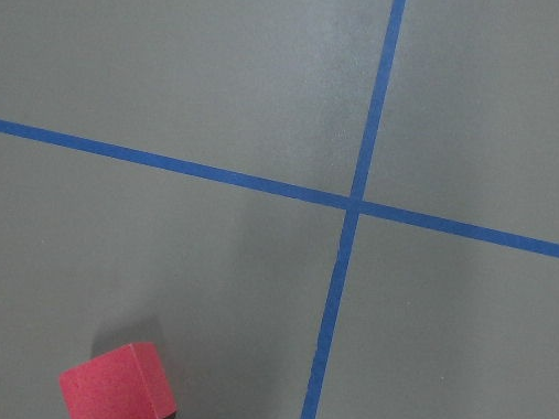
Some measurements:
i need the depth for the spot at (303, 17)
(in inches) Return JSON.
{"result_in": 16.7}
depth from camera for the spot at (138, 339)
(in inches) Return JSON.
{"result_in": 14.5}
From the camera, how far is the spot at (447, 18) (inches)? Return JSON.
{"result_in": 16.6}
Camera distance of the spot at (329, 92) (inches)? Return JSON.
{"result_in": 16.0}
